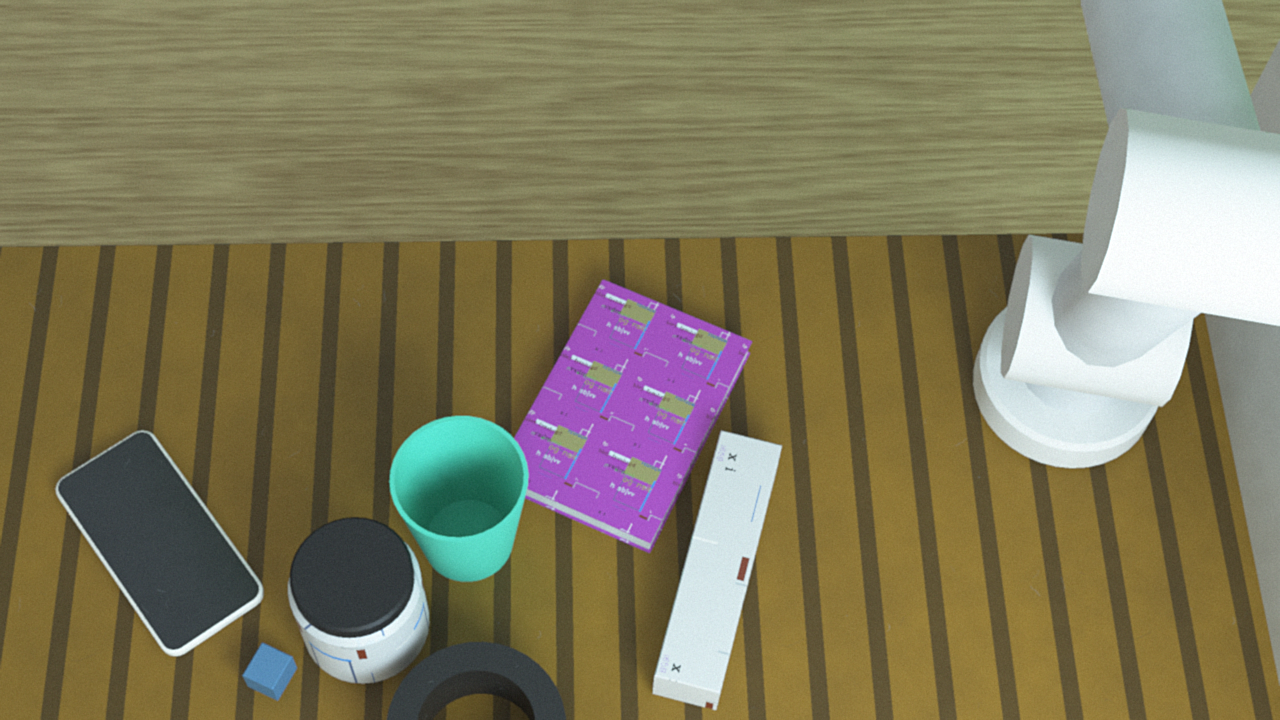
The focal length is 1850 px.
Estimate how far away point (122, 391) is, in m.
1.340
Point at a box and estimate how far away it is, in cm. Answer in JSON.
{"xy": [717, 571], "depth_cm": 124.4}
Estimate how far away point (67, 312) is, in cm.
137.0
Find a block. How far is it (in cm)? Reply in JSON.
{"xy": [269, 671], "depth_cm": 121.7}
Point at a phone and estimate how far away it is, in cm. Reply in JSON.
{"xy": [159, 542], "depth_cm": 127.6}
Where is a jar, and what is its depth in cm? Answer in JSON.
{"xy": [358, 600], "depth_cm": 116.5}
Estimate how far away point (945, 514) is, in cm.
130.9
